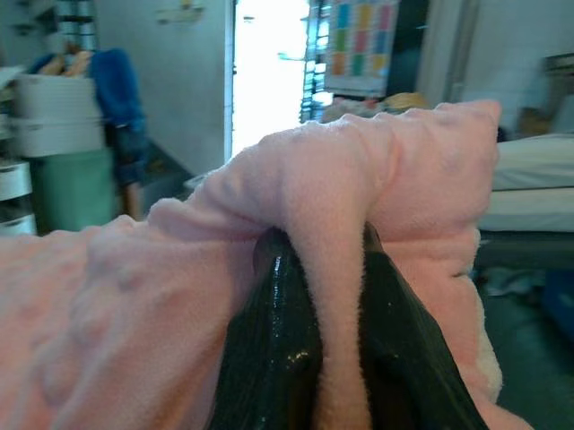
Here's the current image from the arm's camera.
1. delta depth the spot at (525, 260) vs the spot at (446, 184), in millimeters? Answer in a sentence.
The spot at (525, 260) sits deeper in the scene than the spot at (446, 184), by 655 millimetres.
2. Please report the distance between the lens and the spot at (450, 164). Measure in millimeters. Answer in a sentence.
The camera's distance to the spot at (450, 164) comes out to 114 millimetres.
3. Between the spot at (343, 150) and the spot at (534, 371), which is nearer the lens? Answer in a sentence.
In the depth comparison of the spot at (534, 371) and the spot at (343, 150), the closer one is the spot at (343, 150).
